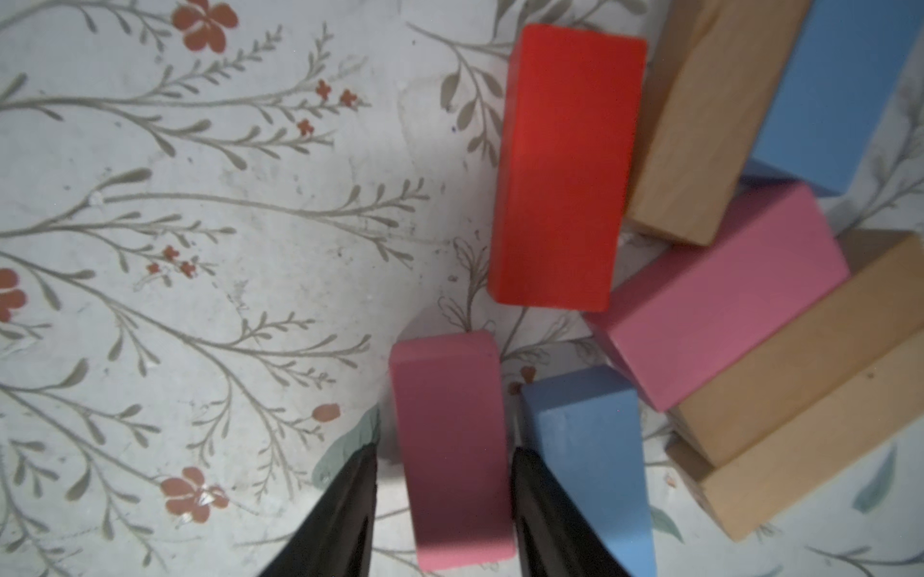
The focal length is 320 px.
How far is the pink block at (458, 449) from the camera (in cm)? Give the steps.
Actual size ≈ 2.8 cm
Opposite edges: (402, 457), (506, 444)
Apparent size = √((506 - 402)² + (457 - 444)²) = 105 px
Distance = focal length × actual size / apparent size = 320 × 2.8 / 105 = 8.5 cm
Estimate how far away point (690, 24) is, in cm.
7.6
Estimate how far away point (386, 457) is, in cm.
10.3
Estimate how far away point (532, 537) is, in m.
0.082
